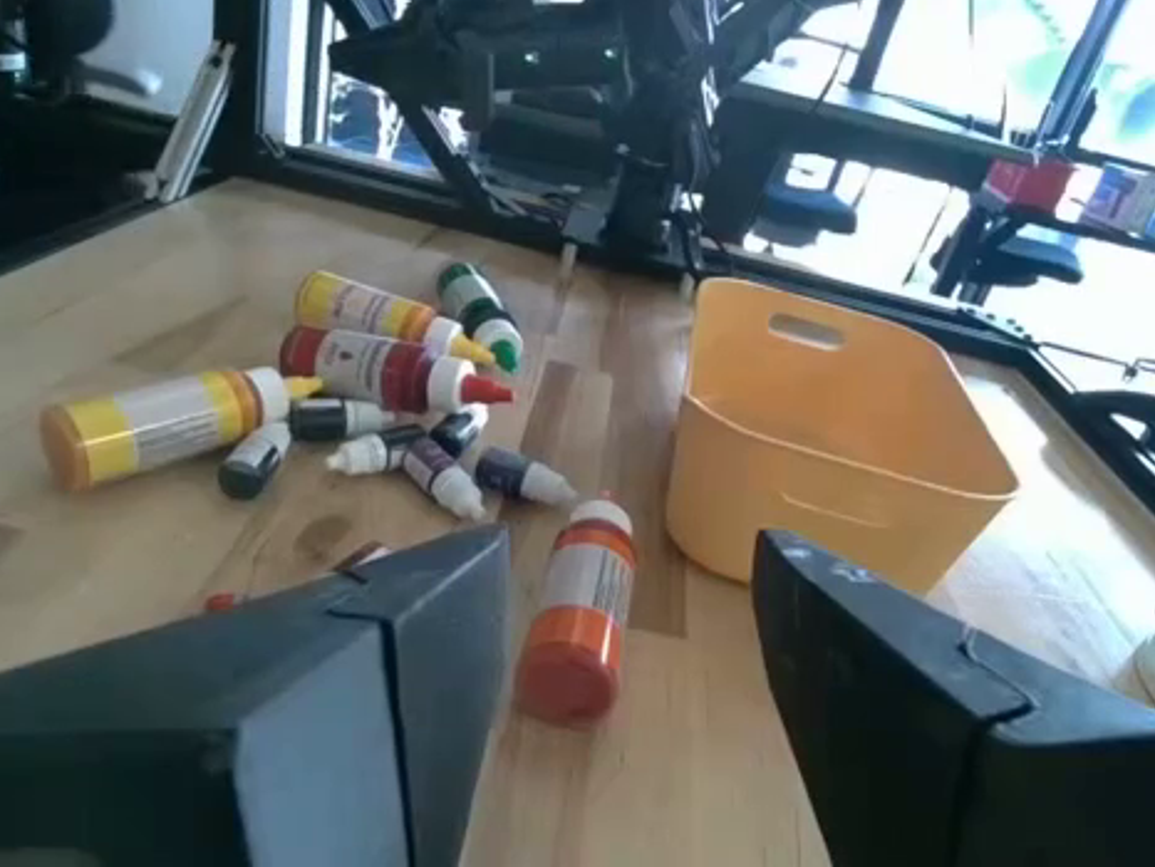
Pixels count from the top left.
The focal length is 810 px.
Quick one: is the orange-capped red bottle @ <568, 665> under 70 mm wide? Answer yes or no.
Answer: Yes
